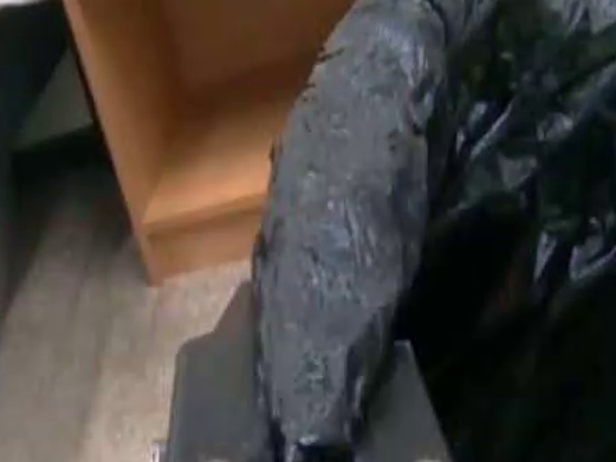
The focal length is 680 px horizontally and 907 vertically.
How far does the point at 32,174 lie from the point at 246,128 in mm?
444

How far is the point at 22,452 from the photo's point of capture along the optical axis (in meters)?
0.65

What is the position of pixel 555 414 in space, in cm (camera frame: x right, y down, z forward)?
(6.9, 3.9, 19.5)

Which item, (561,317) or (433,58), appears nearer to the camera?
(433,58)

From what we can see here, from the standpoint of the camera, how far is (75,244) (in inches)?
36.29

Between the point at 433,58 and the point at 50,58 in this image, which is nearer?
the point at 433,58

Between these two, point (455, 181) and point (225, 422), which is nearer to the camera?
point (225, 422)

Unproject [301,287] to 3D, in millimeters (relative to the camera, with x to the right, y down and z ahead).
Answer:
(-2, 7, 111)

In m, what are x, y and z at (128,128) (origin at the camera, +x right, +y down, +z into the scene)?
(-0.209, -0.089, 0.768)

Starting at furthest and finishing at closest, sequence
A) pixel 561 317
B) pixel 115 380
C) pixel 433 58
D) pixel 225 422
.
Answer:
1. pixel 115 380
2. pixel 561 317
3. pixel 433 58
4. pixel 225 422

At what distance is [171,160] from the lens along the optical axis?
0.87 m

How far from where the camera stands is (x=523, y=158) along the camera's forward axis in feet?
0.57

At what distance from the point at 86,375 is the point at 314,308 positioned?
0.67 metres

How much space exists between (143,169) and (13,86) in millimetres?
163

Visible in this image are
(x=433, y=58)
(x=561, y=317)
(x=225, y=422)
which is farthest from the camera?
(x=561, y=317)

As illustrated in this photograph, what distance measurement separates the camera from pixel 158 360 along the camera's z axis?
70.9cm

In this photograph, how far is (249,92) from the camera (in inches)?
37.95

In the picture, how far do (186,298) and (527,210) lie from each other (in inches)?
24.77

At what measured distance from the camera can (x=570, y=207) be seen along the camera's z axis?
7.22 inches

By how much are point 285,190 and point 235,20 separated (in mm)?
911

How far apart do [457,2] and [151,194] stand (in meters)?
0.69

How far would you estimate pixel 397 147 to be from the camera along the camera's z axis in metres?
0.13

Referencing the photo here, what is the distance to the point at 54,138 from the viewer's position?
1.09 meters
